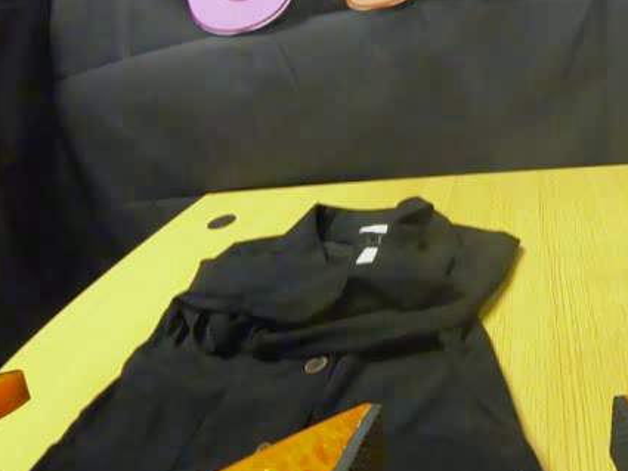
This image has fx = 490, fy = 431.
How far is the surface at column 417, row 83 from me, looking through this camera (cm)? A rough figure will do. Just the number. 80
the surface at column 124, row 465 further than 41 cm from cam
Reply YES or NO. NO
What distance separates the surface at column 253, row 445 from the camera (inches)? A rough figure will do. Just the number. 12
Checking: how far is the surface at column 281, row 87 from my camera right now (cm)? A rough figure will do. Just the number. 91
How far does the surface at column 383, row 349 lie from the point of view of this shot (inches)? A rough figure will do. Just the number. 14
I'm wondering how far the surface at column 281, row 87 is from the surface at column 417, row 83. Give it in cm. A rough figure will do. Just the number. 27
